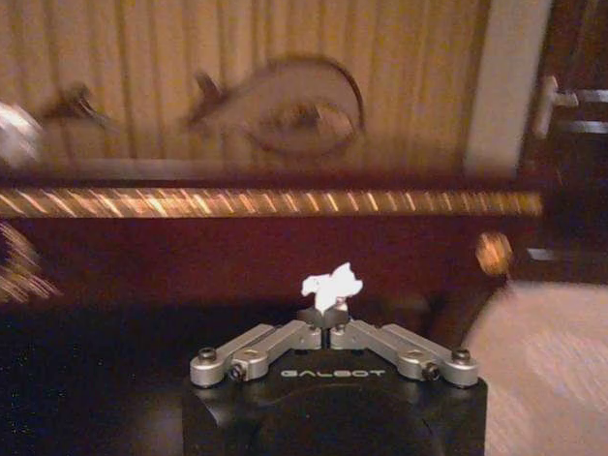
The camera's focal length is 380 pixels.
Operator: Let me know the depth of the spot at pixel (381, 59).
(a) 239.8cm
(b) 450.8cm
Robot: (a)
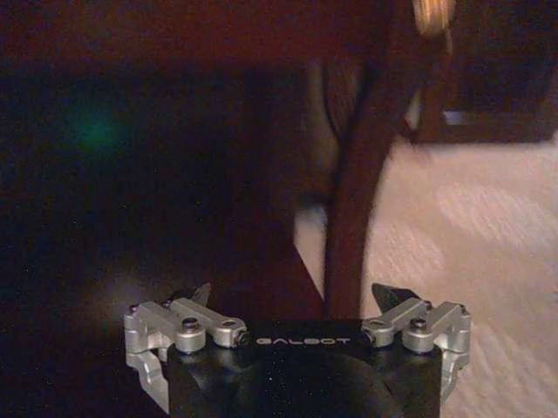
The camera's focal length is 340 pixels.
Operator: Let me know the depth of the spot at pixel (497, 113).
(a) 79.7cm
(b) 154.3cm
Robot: (b)
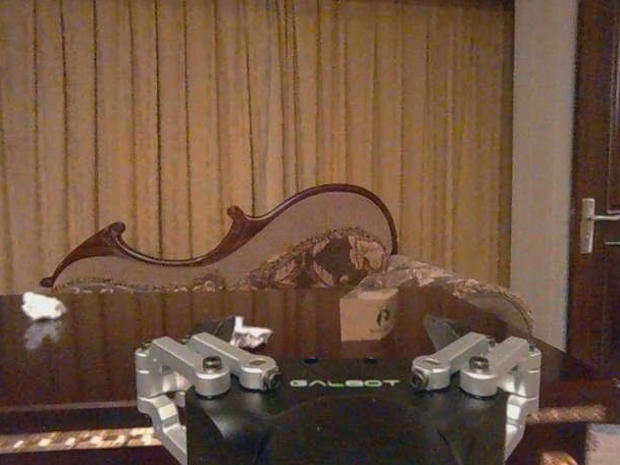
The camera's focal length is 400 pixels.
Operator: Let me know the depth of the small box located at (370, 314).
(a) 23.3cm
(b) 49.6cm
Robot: (b)
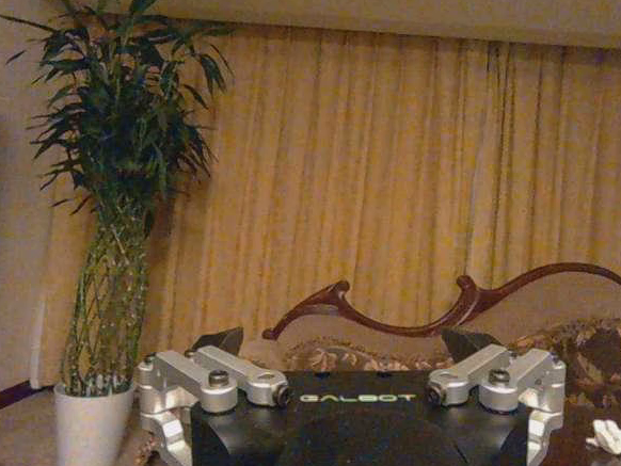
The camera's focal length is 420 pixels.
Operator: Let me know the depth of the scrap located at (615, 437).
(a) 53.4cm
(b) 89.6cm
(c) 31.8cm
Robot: (a)
